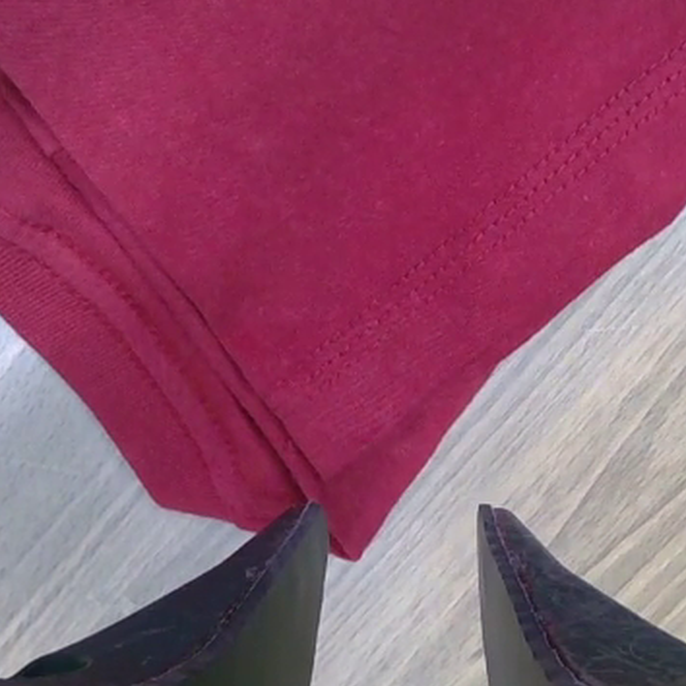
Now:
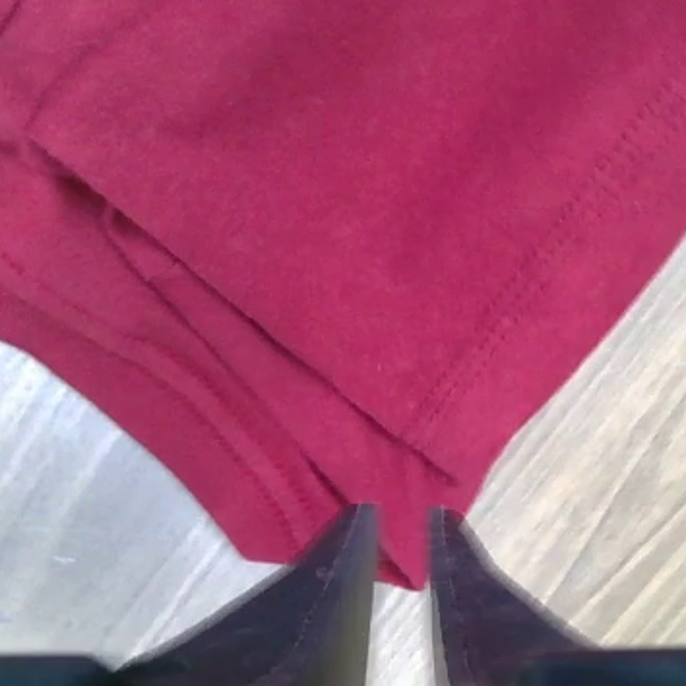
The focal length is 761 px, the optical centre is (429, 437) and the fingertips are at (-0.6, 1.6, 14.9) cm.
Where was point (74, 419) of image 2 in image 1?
out of view
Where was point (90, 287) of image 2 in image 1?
out of view
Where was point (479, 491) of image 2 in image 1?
[435, 457]
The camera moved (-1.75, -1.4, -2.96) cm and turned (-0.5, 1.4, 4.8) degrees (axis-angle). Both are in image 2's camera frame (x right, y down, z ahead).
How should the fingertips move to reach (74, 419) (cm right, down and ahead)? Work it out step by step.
In image 1: out of view, so can't triangulate
Estimated depth ≈ 19.7 cm
Right of the camera = (x − centre x) × depth ÷ focal length = (74 − 429) × 19.7 ÷ 761 = -9.2 cm
Down from the camera = (y − centre y) × depth ÷ focal length = (419 − 437) × 19.7 ÷ 761 = -0.5 cm
Offset = (right, down, depth) − fingertips = (-9.2, -0.5, 19.7) − (-0.6, 1.6, 14.9) = (-8.6, -2.1, 4.8) cm
Between the fingers? no
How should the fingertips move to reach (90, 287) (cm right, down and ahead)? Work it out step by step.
In image 1: out of view, so can't triangulate
Estimated depth ≈ 17.7 cm
Right of the camera = (x − centre x) × depth ÷ focal length = (90 − 429) × 17.7 ÷ 761 = -7.9 cm
Down from the camera = (y − centre y) × depth ÷ focal length = (287 − 437) × 17.7 ÷ 761 = -3.5 cm
Offset = (right, down, depth) − fingertips = (-7.9, -3.5, 17.7) − (-0.6, 1.6, 14.9) = (-7.3, -5.1, 2.8) cm
Between the fingers? no
